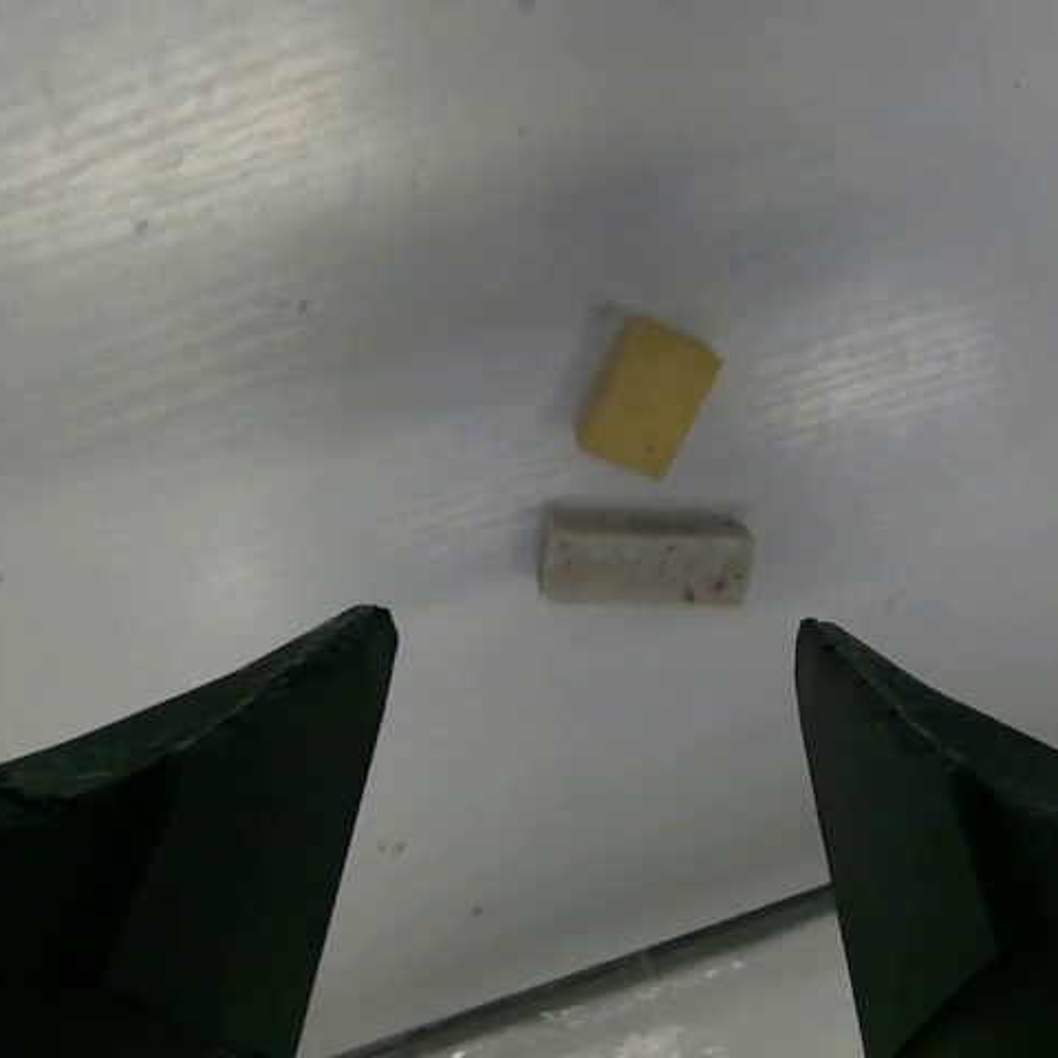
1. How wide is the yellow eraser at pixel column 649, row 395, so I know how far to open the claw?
approx. 2.5 centimeters
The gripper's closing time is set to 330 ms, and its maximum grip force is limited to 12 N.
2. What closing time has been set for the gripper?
330 ms.
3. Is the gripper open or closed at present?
It is open.
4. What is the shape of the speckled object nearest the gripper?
It is an elongated rectangular block.
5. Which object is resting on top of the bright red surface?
The surface is not bright red; it is a pale grey, and two small blocks are resting on it.
